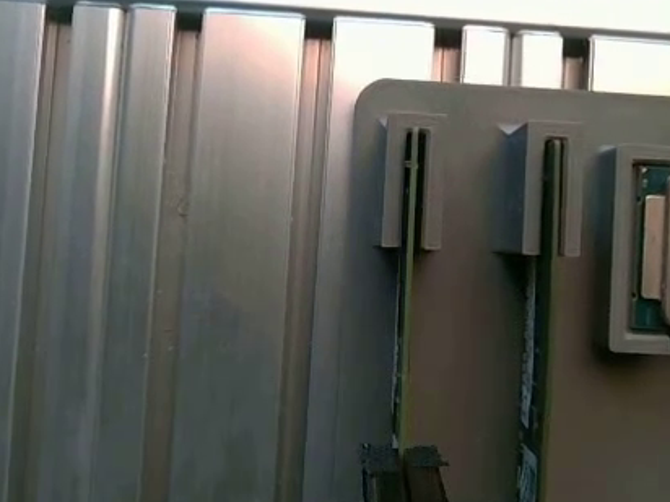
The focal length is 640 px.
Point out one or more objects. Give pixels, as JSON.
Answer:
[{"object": "ram", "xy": [408, 307]}]

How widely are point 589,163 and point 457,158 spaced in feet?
0.13

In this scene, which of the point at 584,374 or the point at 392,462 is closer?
the point at 392,462

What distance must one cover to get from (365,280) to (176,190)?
6.4cm

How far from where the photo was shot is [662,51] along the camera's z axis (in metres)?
0.19

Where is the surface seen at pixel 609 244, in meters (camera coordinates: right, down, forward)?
(0.077, -0.002, 0.176)

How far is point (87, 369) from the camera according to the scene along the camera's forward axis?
7.81 inches

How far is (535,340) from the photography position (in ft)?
0.56

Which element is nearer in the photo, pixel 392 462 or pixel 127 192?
pixel 392 462

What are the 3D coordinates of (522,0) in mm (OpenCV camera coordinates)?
(59, -78, 193)

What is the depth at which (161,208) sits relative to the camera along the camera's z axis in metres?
0.20

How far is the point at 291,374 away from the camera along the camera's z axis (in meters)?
0.20

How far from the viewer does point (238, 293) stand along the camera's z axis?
196 mm

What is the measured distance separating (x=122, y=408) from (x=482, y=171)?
12.8cm

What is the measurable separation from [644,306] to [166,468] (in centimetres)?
14.7

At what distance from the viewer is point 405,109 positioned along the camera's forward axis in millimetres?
186

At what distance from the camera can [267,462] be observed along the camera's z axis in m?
0.20

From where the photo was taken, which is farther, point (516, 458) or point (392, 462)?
point (516, 458)
